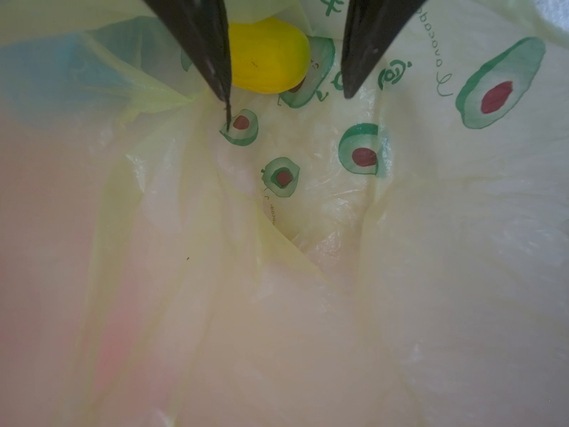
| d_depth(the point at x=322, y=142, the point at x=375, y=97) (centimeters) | 3.1 |
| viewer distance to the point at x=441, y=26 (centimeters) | 17.7 |
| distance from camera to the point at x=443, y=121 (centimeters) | 19.2 |
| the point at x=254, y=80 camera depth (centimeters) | 21.8 |
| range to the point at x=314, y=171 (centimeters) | 25.0 |
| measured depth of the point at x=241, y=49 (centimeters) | 19.9 |
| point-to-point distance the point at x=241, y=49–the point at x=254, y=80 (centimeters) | 2.5 |
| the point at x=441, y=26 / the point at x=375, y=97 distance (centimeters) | 5.9 |
